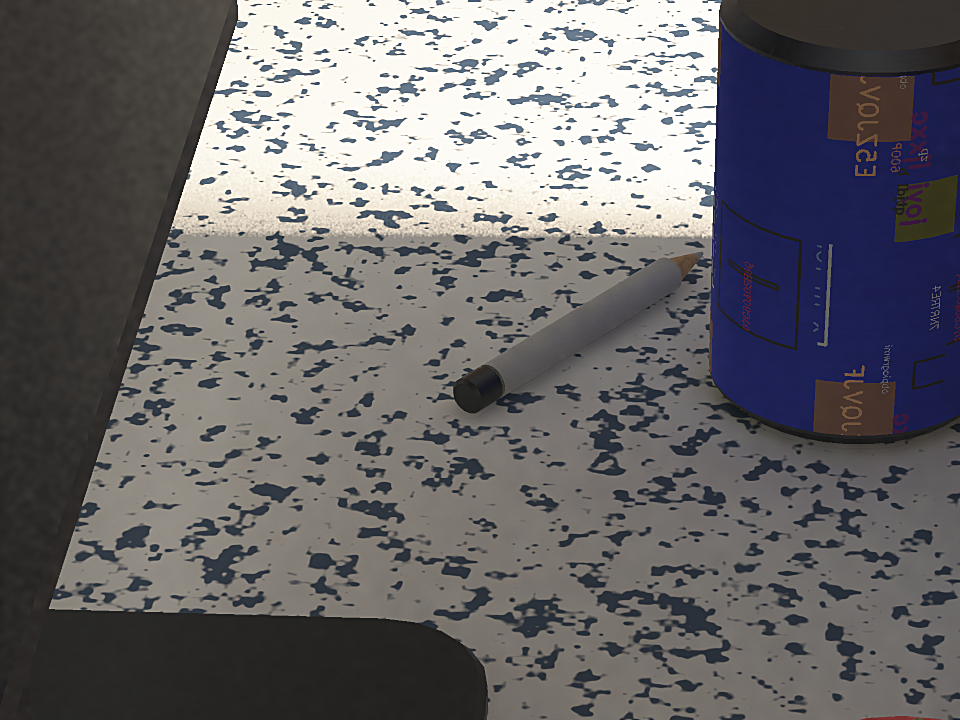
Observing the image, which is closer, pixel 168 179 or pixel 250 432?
pixel 168 179

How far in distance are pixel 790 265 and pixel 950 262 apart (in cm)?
4.0

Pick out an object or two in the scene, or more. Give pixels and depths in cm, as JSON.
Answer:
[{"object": "pen", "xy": [571, 332], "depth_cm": 87.1}]

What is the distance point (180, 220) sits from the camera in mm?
950

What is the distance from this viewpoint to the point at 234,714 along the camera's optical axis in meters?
0.72

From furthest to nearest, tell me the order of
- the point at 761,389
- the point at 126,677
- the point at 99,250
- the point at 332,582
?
the point at 761,389
the point at 332,582
the point at 126,677
the point at 99,250

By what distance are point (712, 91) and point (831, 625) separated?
30.2cm

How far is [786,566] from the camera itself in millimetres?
785

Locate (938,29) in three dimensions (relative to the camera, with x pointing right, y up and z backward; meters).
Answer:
(0.112, 0.081, -0.792)

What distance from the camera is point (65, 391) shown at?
25.39 inches

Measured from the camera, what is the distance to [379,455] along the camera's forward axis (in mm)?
832

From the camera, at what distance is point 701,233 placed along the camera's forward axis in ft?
3.08

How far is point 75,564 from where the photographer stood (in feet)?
2.59

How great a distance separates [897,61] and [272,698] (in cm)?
21.6

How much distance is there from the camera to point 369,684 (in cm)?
72.6

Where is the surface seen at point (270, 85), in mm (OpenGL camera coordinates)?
(-67, 87, -1033)

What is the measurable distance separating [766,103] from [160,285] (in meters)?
0.20

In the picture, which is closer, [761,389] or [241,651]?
[241,651]
